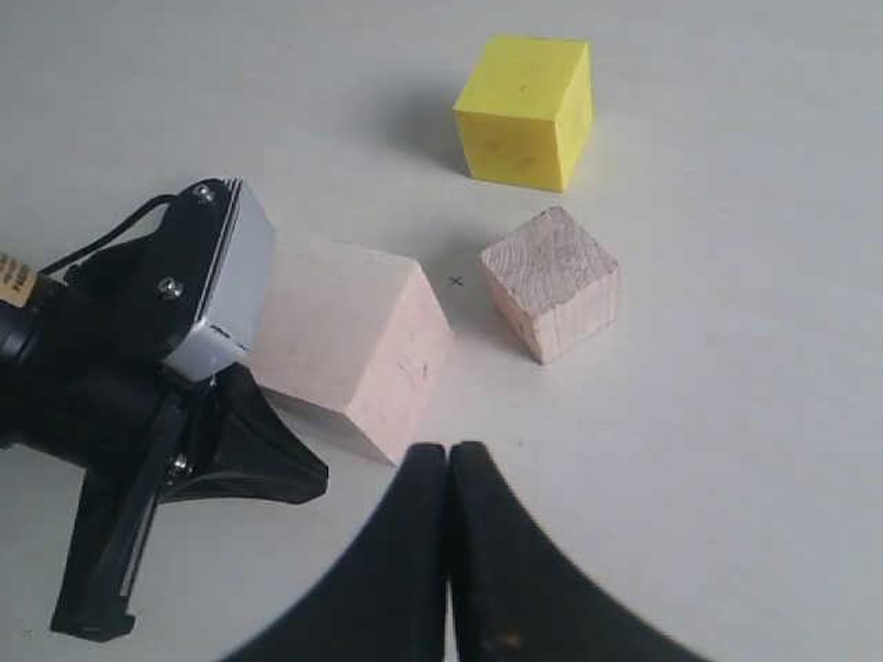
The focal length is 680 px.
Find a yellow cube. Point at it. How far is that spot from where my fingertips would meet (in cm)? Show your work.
Where the fingertips would meet: pixel (447, 495), depth ≈ 12.0 cm
Yellow cube: pixel (522, 109), depth ≈ 36.6 cm
Ahead = object depth - fingertip depth = 36.6 - 12.0 = 24.6 cm
Right of the fingertips ≈ 4.3 cm
Down from the fingertips ≈ -13.8 cm
Total distance = sqrt(ahead^2 + right^2 + down^2) = sqrt(24.6^2 + 4.3^2 + (-13.8)^2) = 28.5 cm
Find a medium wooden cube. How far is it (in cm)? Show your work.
Location: (553, 279)
Edge pixels: (520, 228), (590, 334)
Span in pixels = sqrt((590 - 520)^2 + (334 - 228)^2) = 127 px
Real span ≈ 6.5 cm
Depth = focal length * real span / span in pixels = 680 * 6.5 / 127 = 34.8 cm
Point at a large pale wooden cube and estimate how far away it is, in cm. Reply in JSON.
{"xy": [353, 337], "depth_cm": 29.4}
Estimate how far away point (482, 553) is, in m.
0.081
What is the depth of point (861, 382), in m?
0.311
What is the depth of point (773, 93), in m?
0.404
